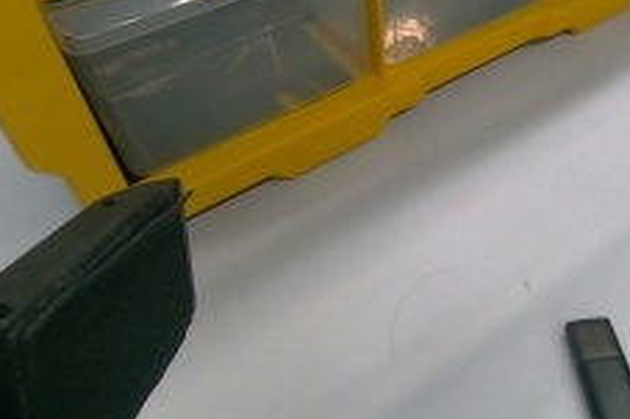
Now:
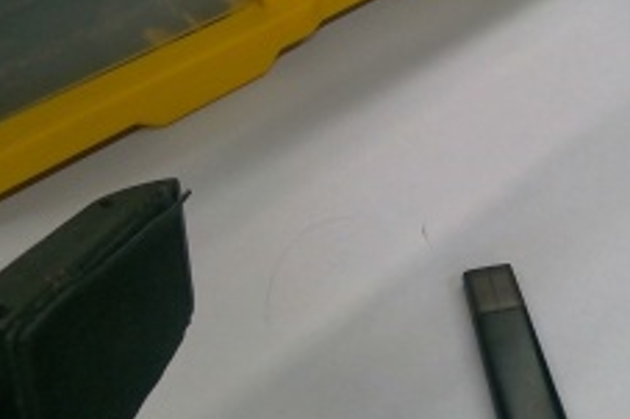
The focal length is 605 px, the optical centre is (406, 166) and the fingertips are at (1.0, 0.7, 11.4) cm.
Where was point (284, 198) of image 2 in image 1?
[400, 248]
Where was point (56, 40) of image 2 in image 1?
[213, 103]
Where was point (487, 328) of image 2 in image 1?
[590, 374]
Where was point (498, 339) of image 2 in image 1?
[601, 385]
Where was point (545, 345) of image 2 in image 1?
out of view
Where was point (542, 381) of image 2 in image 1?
out of view
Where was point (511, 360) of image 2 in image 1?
[614, 404]
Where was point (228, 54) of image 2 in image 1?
[350, 118]
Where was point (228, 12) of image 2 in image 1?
[351, 82]
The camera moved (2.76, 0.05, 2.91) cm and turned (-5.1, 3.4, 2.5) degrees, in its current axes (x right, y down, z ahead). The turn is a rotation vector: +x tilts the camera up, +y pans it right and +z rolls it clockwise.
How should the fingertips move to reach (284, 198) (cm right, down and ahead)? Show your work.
Same point in image 1: (400, 248)
Lens distortion: small
With the camera's turn undone = (400, 248) rotated by (5.1, -3.4, -2.5) degrees = (367, 195)
Parallax in x = 367 - 284 = 83 px
Pixels from centre = 367 - 406 = -39 px
Depth = (focal length * move right - pixels from centre * move ahead) / parallax = (605 * 2.76 - (-39) * 2.91) / 83 = (1669.8 - (-113.49)) / 83 = 1783.29 / 83 = 21.5 cm
Right of the camera = (x - centre x) * depth / focal length = (284 - 406) * 21.5 / 605 = -4.3 cm
Down from the camera = (y - centre y) * depth / focal length = (198 - 166) * 21.5 / 605 = 1.1 cm
Offset = (right, down, depth) - fingertips = (-4.3, 1.1, 21.5) - (1.0, 0.7, 11.4) = (-5.3, 0.4, 10.1) cm
Would closing now pinch that exact spot? no
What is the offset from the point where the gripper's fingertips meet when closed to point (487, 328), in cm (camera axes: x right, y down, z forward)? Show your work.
Same point in image 1: (590, 374)
Lens distortion: small
With the camera's turn undone = (590, 374) rotated by (5.1, -3.4, -2.5) degrees = (555, 306)
Parallax in x = 555 - 487 = 68 px
Pixels from centre = 555 - 406 = 149 px
Depth = (focal length * move right - pixels from centre * move ahead) / parallax = (605 * 2.76 - 149 * 2.91) / 68 = (1669.8 - 433.59) / 68 = 1236.21 / 68 = 18.2 cm
Right of the camera = (x - centre x) * depth / focal length = (487 - 406) * 18.2 / 605 = 2.4 cm
Down from the camera = (y - centre y) * depth / focal length = (328 - 166) * 18.2 / 605 = 4.9 cm
Offset = (right, down, depth) - fingertips = (2.4, 4.9, 18.2) - (1.0, 0.7, 11.4) = (1.4, 4.2, 6.8) cm
Would closing now pinch that exact spot? no
